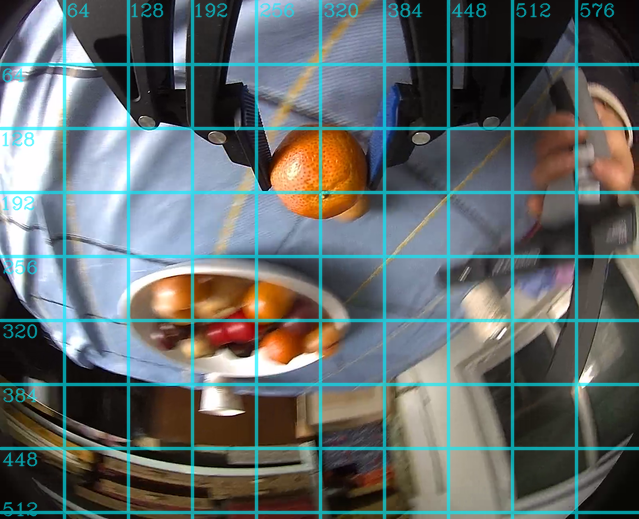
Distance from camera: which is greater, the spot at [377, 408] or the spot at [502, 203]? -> The spot at [377, 408].
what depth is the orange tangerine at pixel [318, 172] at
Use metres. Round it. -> Approximately 0.10 m.
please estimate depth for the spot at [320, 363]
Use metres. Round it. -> Approximately 0.44 m.
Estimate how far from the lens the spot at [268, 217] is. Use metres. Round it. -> Approximately 0.19 m.
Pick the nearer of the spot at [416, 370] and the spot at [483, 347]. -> The spot at [483, 347].
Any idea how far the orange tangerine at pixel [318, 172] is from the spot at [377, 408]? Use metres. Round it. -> Approximately 1.63 m.
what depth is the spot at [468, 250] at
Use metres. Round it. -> Approximately 0.27 m.
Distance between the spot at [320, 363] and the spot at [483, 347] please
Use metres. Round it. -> Approximately 1.15 m.
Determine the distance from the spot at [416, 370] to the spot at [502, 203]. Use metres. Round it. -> Approximately 1.49 m.
